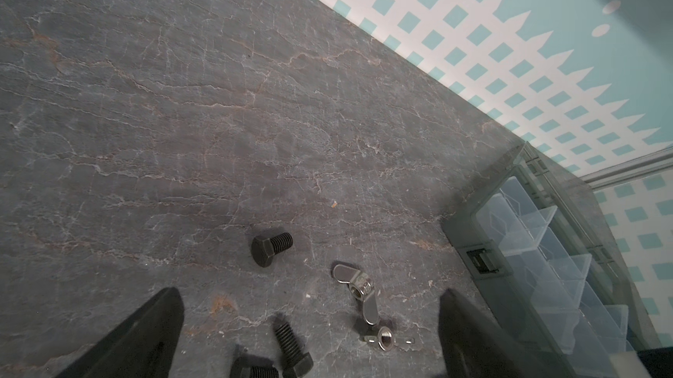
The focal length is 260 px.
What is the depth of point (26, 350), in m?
0.15
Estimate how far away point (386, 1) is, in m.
0.47
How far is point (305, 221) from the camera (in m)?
0.26
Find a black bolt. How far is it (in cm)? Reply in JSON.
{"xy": [267, 247], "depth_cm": 21.2}
